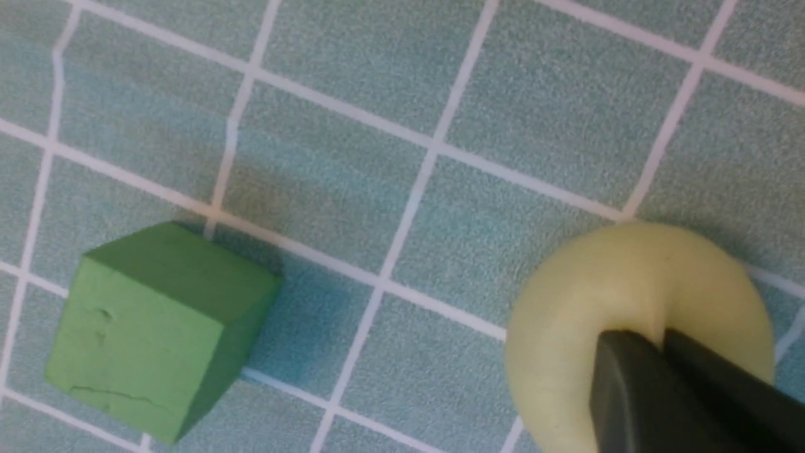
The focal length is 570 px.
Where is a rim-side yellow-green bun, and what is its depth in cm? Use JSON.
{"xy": [638, 277], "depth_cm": 10.9}
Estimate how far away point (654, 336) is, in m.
0.10
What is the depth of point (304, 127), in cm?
14.2
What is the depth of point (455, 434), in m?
0.16
